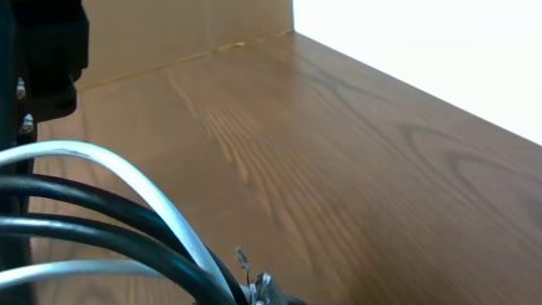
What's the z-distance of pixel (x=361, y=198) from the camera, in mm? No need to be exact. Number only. 492
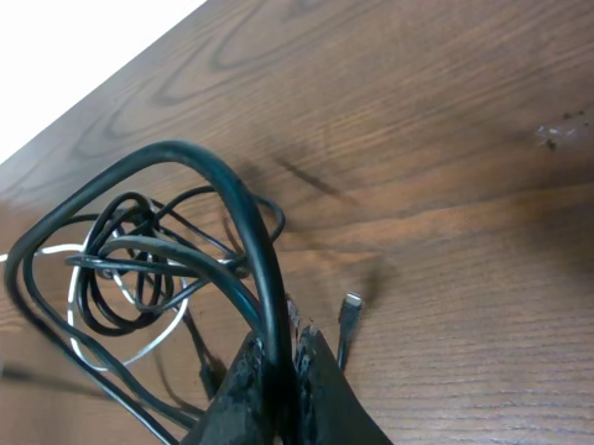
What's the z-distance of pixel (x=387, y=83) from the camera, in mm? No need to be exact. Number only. 288
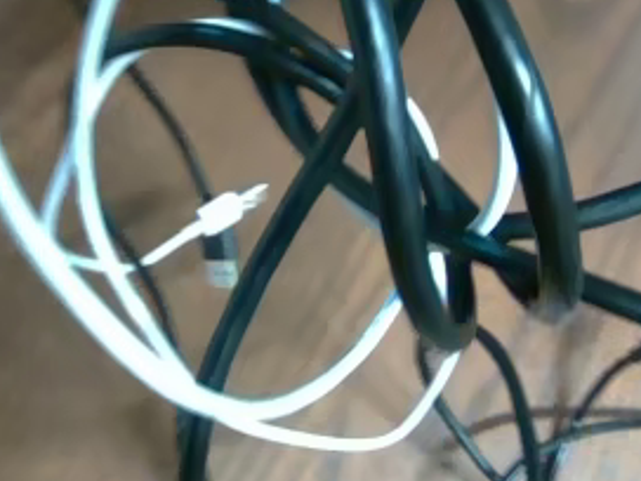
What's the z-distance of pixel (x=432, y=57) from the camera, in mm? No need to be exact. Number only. 410
